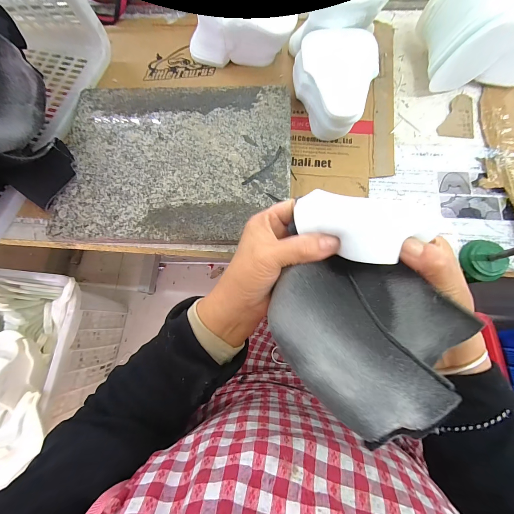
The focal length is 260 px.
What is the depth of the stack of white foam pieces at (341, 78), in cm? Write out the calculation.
Opposite edges: (335, 29), (335, 139)
Physical size ≈ 18.5 cm
Size in pixels = 139 − 29 = 110 px
Depth = focal length × physical size ÷ size in pixels = 260 × 18.5 ÷ 110 = 43.7 cm
